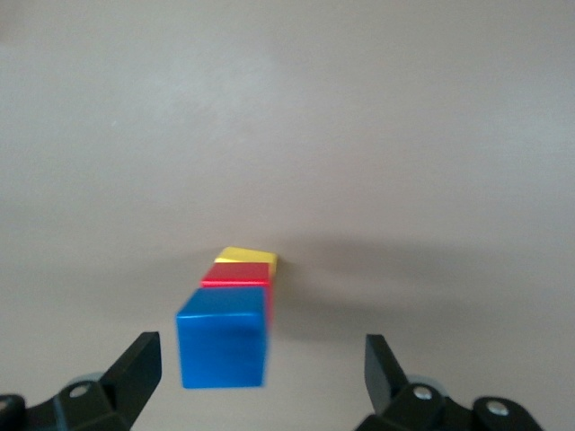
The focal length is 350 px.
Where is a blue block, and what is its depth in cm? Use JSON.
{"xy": [220, 323], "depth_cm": 20.1}
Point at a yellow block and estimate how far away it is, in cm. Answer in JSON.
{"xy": [230, 253], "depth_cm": 31.9}
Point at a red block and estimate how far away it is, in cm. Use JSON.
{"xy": [226, 274], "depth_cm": 26.1}
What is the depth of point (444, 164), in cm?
33.0
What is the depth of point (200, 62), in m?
0.321
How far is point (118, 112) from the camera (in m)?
0.329
